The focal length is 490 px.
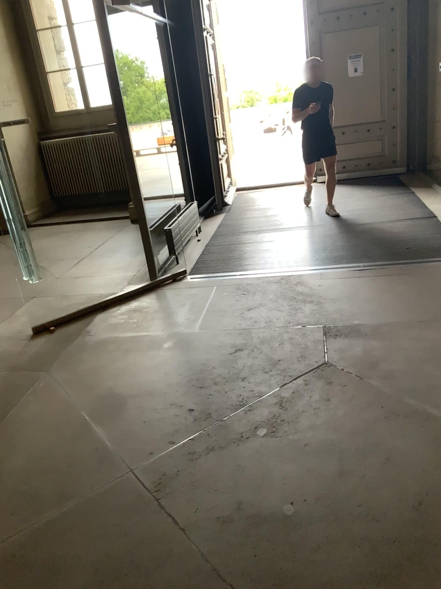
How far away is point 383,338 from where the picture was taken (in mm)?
3016

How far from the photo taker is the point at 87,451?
94.1 inches

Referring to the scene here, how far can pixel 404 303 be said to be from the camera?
3.41m

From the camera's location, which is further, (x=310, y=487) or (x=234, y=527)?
(x=310, y=487)

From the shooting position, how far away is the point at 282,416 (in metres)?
2.45

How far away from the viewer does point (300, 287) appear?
3.94 meters

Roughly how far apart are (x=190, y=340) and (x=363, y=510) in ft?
5.69

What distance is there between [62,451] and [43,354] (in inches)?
46.1

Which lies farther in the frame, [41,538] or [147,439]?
[147,439]

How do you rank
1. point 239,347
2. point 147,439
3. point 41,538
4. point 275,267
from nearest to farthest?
point 41,538 → point 147,439 → point 239,347 → point 275,267

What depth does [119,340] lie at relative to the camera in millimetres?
3484

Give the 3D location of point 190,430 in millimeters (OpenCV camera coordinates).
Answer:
(-153, 681, 2441)

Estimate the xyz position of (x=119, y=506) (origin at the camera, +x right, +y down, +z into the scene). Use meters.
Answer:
(-0.42, 0.88, 2.03)

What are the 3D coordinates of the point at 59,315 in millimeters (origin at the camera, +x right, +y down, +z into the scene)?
(-1301, 180, 3959)

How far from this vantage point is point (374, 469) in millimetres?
2039

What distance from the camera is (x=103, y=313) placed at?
398 centimetres

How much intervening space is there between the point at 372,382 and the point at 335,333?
0.58 metres

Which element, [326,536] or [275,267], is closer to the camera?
[326,536]

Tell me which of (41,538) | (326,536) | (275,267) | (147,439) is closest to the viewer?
(326,536)

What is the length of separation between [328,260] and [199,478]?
279cm

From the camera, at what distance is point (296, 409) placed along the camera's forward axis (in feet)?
8.16

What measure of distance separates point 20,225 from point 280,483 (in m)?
2.74

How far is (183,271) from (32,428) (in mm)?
2326
